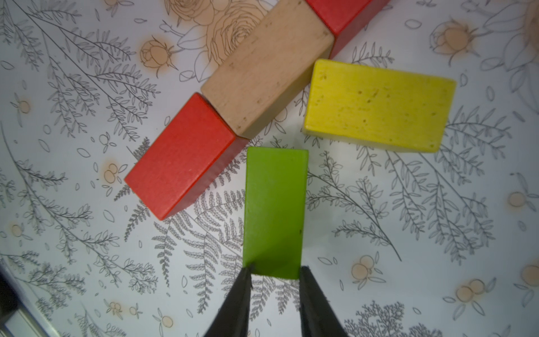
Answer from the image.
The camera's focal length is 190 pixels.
- gripper-frame in-plane gripper move to the green block at pixel column 276, row 210: right by 0 centimetres; up by 3 centimetres
- tool tip to the green block at pixel column 276, row 210 along axis: 1 centimetre
